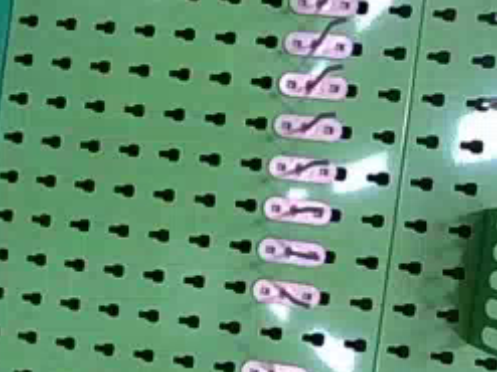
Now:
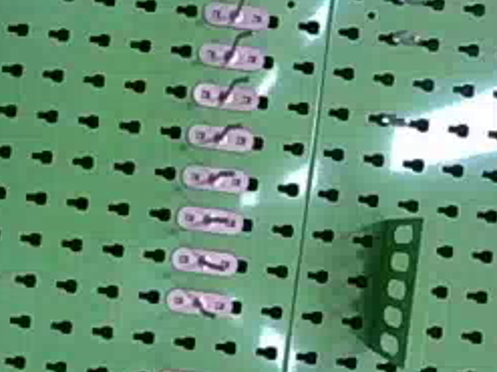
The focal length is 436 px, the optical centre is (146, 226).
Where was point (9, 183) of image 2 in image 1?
[97, 176]
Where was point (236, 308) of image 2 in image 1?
[324, 300]
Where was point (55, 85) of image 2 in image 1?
[141, 80]
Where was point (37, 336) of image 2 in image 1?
[125, 324]
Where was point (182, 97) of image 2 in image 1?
[268, 88]
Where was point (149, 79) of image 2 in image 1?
[235, 71]
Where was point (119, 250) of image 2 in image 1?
[205, 240]
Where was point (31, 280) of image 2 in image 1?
[119, 270]
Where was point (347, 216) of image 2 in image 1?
[442, 205]
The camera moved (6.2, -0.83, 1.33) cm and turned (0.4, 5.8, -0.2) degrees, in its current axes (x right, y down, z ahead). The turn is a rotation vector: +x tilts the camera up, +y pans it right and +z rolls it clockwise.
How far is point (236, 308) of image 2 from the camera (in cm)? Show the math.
Match in image 1: (324, 300)
Lens distortion: small
Corrected for the turn = (324, 300) rotated by (-0.4, -5.8, 0.2) degrees = (274, 301)
Disparity in x = 274 - 236 = 38 px
Pixels from centre = 274 - 146 = 128 px
Depth = (focal length * move right - pixels from centre * move ahead) / disparity = (436 * 6.2 - 128 * 1.33) / 38 = (2703.2 - 170.24) / 38 = 2532.96 / 38 = 66.7 cm
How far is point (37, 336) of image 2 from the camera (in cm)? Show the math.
Match in image 1: (125, 324)
Lens distortion: small
Corrected for the turn = (125, 324) rotated by (-0.4, -5.8, 0.2) degrees = (80, 328)
Disparity in x = 80 - 37 = 43 px
Pixels from centre = 80 - 146 = -66 px
Depth = (focal length * move right - pixels from centre * move ahead) / disparity = (436 * 6.2 - (-66) * 1.33) / 43 = (2703.2 - (-87.78)) / 43 = 2790.98 / 43 = 64.9 cm
